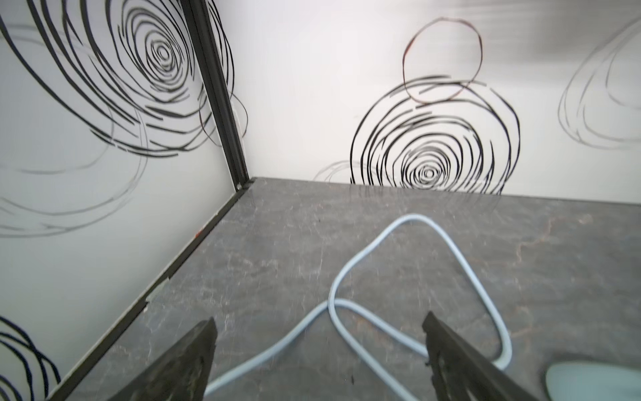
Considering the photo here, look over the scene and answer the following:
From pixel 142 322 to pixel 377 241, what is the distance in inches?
11.76

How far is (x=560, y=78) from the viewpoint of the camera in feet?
1.160

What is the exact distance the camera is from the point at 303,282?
0.294 m

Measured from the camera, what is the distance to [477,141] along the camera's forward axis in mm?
425

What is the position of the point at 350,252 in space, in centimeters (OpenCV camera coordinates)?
(4.7, 6.9, 33.1)

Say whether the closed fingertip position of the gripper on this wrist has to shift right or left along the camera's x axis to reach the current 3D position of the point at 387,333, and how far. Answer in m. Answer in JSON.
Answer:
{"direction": "right", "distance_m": 0.072}

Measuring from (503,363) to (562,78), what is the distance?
0.411 meters

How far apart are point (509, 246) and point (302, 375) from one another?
327 millimetres

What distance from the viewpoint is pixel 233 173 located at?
21.26 inches

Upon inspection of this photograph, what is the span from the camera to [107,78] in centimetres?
28.5

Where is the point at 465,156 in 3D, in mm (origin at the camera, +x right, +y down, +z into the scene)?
(290, -83, 444)

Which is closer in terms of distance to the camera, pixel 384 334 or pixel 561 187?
pixel 384 334

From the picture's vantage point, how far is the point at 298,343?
0.235m

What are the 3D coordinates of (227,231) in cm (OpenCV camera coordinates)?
(-15.3, 4.7, 37.9)

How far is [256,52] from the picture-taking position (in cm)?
42.9

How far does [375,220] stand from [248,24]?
15.73 inches

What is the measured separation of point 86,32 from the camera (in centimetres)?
26.2

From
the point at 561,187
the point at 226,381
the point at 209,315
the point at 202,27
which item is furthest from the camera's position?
the point at 561,187

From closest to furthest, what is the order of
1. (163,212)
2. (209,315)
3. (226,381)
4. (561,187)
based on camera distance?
1. (226,381)
2. (209,315)
3. (163,212)
4. (561,187)

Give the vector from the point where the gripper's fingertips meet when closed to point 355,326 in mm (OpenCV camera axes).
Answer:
(40, 77, 150)

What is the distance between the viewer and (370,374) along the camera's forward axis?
0.210 metres

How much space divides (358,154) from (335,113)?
95mm

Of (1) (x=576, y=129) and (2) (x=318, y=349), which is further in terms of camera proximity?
(1) (x=576, y=129)

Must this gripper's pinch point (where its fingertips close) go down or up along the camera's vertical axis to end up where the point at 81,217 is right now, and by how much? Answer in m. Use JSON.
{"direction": "up", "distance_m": 0.033}

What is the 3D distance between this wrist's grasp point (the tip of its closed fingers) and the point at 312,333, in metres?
0.168

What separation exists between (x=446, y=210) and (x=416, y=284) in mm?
175
